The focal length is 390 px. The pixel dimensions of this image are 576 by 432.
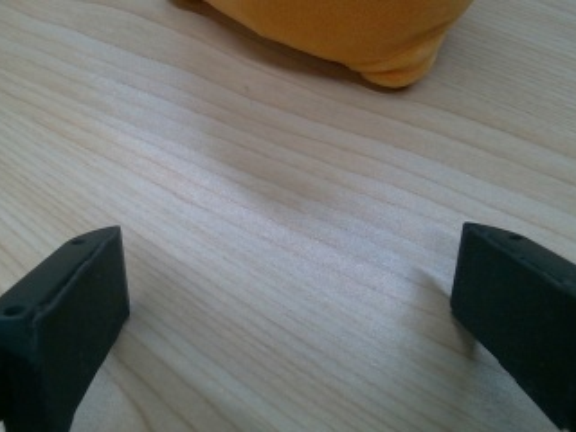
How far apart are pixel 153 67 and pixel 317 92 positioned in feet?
0.201

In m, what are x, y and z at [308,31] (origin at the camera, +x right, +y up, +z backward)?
(0.006, 0.057, -0.122)

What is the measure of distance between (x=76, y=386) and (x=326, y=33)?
0.370ft

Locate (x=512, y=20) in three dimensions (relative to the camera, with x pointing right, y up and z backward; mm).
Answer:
(90, 79, -165)

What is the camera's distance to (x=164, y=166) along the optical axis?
121 millimetres

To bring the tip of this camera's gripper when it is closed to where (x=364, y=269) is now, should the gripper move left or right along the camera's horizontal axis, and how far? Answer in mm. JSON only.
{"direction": "right", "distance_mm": 21}

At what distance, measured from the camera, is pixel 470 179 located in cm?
12.6

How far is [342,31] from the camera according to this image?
118 millimetres

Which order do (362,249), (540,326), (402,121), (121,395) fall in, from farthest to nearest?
(402,121) > (362,249) > (121,395) > (540,326)

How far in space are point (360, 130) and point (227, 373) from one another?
87mm

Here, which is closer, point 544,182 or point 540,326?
point 540,326

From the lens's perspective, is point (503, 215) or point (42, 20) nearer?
point (503, 215)

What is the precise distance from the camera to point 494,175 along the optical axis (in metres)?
0.128

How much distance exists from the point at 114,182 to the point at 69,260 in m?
0.056

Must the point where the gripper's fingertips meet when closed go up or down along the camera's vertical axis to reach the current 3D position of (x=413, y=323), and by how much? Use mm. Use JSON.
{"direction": "down", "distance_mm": 21}

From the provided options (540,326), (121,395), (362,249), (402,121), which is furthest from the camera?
(402,121)

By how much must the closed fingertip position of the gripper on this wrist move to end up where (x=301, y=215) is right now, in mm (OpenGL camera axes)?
(4, 7, -4)

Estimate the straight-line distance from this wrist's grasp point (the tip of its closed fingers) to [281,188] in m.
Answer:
0.017

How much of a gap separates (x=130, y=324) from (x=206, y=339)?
20 millimetres

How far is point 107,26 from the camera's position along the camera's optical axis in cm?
15.1

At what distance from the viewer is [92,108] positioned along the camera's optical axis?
0.130 metres

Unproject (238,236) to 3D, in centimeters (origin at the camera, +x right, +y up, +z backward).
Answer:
(-1.4, -0.6, -11.1)

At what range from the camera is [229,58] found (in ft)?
0.478

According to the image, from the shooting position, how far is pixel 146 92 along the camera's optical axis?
0.444 feet

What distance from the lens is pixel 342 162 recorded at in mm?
126

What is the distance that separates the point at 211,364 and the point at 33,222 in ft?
0.221

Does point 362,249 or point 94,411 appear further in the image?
point 362,249
